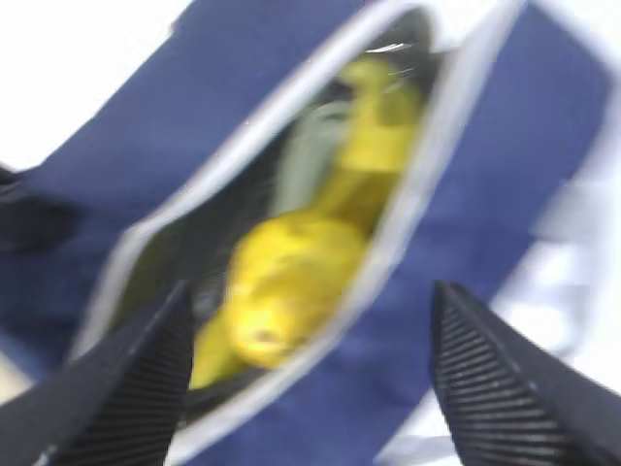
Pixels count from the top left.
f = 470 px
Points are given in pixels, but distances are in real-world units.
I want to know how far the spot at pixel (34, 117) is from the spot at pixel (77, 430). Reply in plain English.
It comes to 48.2 cm.
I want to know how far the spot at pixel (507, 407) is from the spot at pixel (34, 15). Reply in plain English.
It comes to 56.2 cm.
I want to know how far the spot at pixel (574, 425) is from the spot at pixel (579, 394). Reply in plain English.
It comes to 1.1 cm.
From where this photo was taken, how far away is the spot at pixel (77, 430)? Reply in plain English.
The depth is 6.4 cm.
